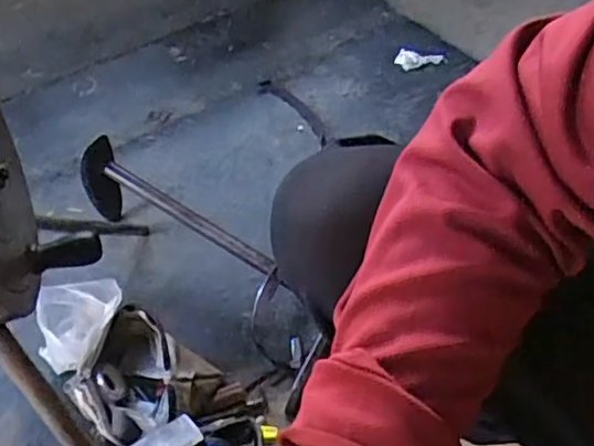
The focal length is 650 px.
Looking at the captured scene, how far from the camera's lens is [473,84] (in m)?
0.304

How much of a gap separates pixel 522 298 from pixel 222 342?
549 millimetres

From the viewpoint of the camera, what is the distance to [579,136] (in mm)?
251

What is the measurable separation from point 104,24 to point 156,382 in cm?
59.0

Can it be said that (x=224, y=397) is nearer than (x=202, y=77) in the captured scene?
Yes

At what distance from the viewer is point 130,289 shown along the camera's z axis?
82.4cm

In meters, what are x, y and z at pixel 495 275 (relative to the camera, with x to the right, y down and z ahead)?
(0.088, 0.023, 0.292)

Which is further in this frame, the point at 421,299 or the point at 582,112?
the point at 421,299

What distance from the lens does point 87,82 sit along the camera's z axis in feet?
3.191

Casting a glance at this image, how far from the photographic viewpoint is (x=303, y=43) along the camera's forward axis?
96.1 cm

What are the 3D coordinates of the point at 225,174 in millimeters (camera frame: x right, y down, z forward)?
(-100, -68, 920)

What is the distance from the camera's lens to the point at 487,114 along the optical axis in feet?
0.976

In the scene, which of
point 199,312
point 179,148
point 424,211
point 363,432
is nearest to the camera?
point 363,432

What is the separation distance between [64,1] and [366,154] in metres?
0.814

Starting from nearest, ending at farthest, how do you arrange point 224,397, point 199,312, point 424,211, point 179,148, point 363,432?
1. point 363,432
2. point 424,211
3. point 224,397
4. point 199,312
5. point 179,148

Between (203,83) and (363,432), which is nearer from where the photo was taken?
(363,432)

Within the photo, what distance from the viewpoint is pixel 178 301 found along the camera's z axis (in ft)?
2.706

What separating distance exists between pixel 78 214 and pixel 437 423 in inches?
28.56

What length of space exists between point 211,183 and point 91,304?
253 millimetres

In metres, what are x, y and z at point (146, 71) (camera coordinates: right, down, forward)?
(-0.226, -0.227, 0.979)

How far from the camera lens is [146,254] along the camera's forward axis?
33.69 inches

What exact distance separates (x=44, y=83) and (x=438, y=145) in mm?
848

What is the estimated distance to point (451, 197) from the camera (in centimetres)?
30.0
